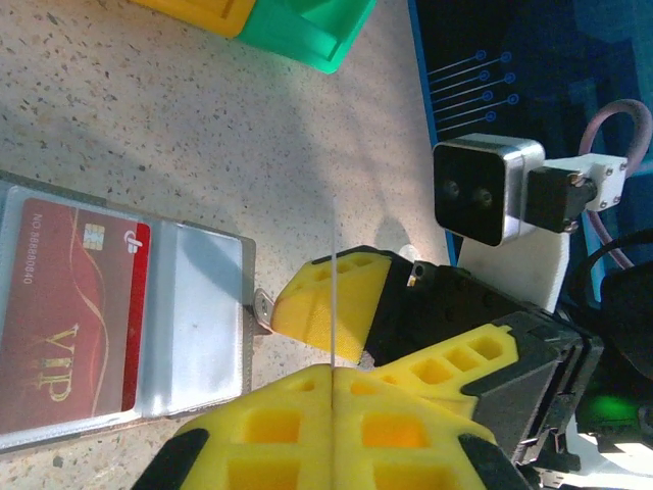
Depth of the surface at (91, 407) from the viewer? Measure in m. Its depth is about 0.162 m.
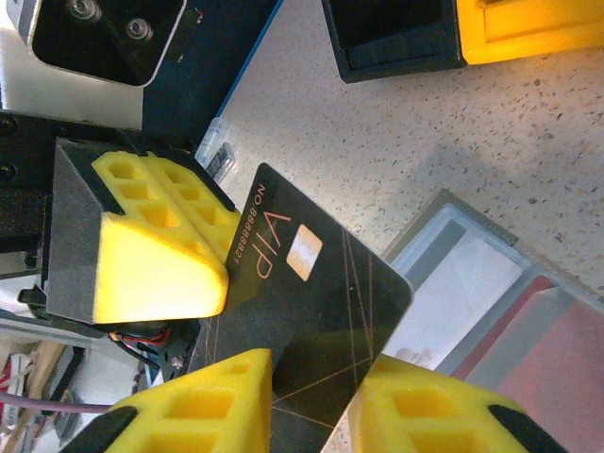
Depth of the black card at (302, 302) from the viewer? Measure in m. Its depth is about 0.087 m.
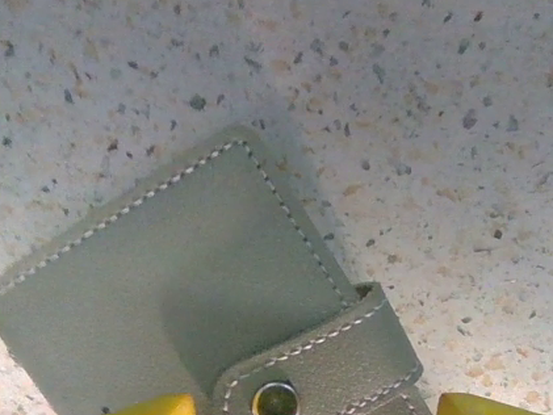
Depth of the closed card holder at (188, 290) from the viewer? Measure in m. Its depth is about 0.108 m.
